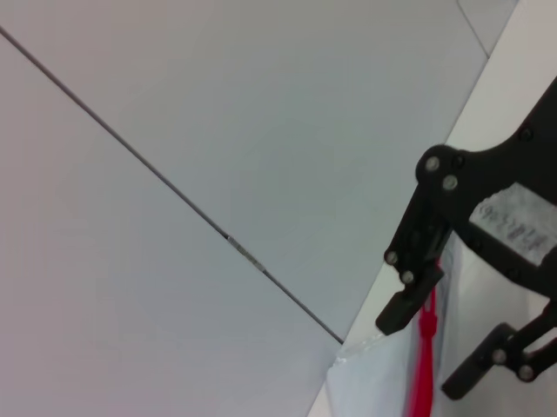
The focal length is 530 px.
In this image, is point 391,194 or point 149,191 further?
point 391,194

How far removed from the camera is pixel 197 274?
1.286 ft

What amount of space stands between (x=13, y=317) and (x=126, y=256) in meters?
0.076

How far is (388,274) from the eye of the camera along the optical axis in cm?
50.4

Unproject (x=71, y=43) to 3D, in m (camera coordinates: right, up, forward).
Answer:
(-0.127, 0.106, 0.340)

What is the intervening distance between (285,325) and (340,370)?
6.7 centimetres

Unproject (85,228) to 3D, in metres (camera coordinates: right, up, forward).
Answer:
(-0.121, -0.011, 0.344)

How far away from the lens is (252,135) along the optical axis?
423mm

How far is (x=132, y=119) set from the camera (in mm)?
363

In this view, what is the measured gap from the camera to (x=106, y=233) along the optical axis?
0.352m

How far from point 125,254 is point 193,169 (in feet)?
0.260

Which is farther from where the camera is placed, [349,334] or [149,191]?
[349,334]

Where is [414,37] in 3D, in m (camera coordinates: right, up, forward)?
(0.145, 0.178, 0.546)

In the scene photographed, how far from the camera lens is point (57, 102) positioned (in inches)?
13.17

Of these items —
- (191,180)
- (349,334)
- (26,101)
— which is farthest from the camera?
(349,334)

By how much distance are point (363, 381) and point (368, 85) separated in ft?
0.883

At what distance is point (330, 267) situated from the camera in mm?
473

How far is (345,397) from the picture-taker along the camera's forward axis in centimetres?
44.0

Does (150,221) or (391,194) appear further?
(391,194)

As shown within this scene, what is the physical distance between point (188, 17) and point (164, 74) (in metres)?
0.048

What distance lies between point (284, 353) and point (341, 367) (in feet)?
0.191

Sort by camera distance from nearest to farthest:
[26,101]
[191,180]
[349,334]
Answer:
[26,101]
[191,180]
[349,334]

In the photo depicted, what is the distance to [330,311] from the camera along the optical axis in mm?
473
